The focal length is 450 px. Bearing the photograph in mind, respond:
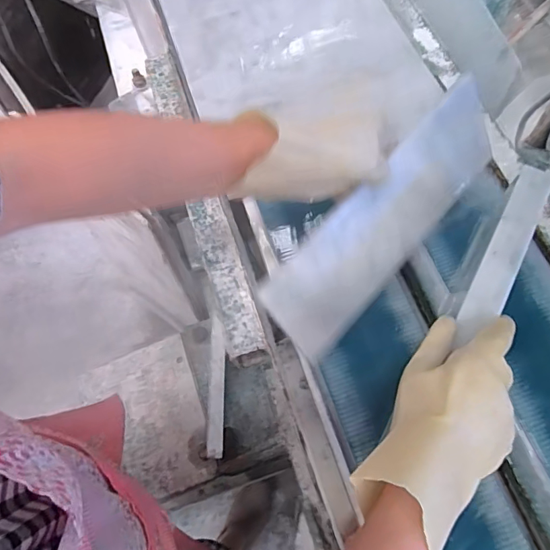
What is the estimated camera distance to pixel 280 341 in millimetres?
623

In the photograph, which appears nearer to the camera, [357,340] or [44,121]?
[44,121]

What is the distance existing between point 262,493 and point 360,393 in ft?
2.581

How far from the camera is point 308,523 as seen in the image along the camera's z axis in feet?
1.732

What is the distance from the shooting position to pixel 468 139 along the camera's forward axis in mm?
461

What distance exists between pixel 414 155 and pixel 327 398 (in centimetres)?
25.0

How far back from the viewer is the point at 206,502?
112.4cm

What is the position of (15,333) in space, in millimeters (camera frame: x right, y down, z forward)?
(-761, 171, 1347)

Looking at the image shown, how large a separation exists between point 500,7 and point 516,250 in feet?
2.683

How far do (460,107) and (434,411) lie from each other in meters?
0.307

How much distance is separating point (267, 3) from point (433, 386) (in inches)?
24.38

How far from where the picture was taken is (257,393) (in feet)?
2.608

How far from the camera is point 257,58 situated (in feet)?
2.050

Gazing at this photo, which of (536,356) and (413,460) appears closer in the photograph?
(413,460)

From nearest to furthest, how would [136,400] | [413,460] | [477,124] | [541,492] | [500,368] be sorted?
[413,460] < [500,368] < [541,492] < [477,124] < [136,400]

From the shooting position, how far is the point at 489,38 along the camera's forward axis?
738 millimetres

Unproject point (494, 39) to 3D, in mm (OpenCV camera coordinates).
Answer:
(358, -384, 734)

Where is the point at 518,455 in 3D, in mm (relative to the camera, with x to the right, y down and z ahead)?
(227, 168, 422)

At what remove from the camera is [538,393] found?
0.431 m

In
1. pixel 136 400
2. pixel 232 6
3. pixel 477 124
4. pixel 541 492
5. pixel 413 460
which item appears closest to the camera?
pixel 413 460

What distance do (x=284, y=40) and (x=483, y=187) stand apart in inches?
13.49

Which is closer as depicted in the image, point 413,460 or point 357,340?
point 413,460

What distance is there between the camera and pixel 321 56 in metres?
0.615
